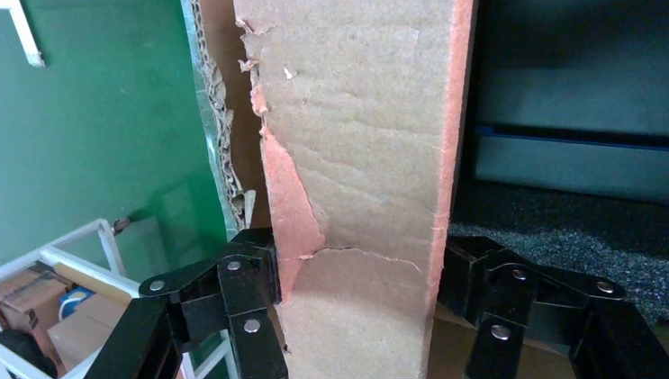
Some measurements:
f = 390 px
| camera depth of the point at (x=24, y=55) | 1.79 metres |
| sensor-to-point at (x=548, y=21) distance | 0.29 metres |
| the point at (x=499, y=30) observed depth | 0.31 metres |
